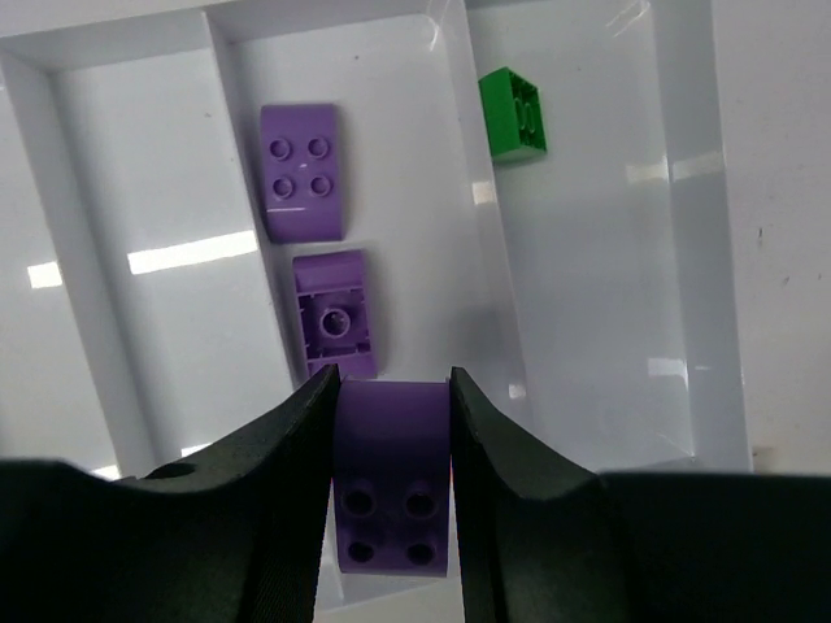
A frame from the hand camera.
<question>To tow the purple brick located at x=299, y=135 farther from the small green block located at x=509, y=96, which way should the robot drag it, left or right?</question>
<answer>left</answer>
<question>For an observer opposite the camera and looking at it, does the purple brick located at x=299, y=135 appear to the left of the small green block located at x=509, y=96?</question>
<answer>no</answer>
